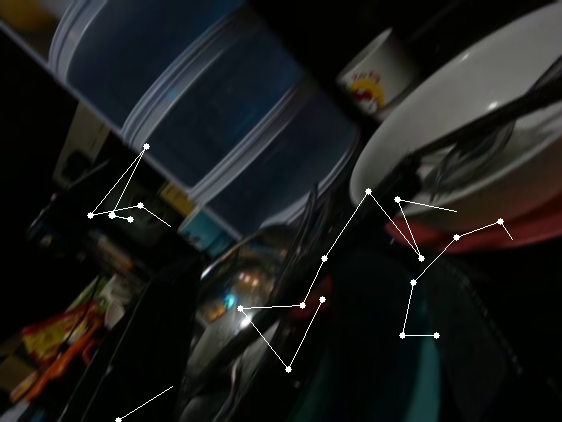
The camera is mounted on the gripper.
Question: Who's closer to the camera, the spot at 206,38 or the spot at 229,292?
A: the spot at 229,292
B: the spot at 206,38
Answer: A

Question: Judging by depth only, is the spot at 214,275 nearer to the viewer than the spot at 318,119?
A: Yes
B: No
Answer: A

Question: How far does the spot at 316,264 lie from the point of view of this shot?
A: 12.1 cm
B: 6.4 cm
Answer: A

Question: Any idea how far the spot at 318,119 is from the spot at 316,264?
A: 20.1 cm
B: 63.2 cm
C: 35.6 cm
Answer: C

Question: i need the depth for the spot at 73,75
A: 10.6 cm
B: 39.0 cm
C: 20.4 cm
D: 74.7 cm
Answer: B

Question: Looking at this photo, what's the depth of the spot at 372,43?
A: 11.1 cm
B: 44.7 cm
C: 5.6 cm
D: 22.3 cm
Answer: B

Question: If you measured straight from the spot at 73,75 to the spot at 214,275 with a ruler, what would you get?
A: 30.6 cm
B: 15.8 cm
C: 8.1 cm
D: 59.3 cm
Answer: A

